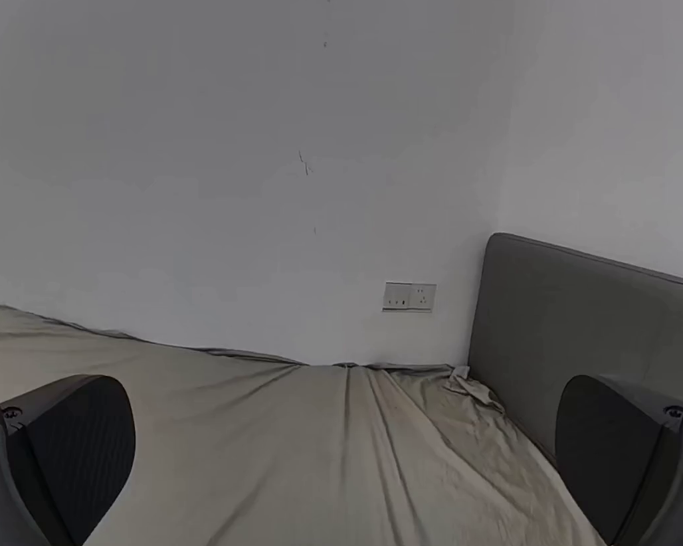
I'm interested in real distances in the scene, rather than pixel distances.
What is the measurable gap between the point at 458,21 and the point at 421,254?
0.82 m

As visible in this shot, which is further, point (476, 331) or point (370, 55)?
point (476, 331)

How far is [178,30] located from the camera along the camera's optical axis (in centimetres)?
95.4

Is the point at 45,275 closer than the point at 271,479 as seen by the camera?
No

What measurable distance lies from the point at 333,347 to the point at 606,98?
110.5cm

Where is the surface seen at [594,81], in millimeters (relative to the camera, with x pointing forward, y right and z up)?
(738, 659, 461)

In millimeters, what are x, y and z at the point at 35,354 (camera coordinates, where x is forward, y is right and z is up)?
(903, -921, -294)

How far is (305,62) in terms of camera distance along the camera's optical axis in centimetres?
103.5

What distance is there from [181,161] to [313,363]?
0.79 m

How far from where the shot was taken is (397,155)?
1144 millimetres

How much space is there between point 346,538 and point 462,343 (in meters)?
0.89

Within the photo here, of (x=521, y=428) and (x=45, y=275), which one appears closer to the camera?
(x=521, y=428)

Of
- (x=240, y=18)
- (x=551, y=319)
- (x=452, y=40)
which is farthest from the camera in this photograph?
(x=452, y=40)

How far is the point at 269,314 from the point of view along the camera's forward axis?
1.23m

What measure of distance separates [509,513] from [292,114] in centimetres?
118.0

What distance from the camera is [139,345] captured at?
1.15 metres

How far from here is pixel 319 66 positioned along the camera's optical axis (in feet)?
3.42

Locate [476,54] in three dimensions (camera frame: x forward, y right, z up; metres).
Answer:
(1.084, 0.467, 0.729)

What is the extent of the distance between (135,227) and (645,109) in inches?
56.74

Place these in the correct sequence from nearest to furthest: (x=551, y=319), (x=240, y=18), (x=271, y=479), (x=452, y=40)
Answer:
(x=271, y=479) → (x=551, y=319) → (x=240, y=18) → (x=452, y=40)

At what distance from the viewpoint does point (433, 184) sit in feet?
3.88

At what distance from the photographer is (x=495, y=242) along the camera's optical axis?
1.16m

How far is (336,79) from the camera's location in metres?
1.06
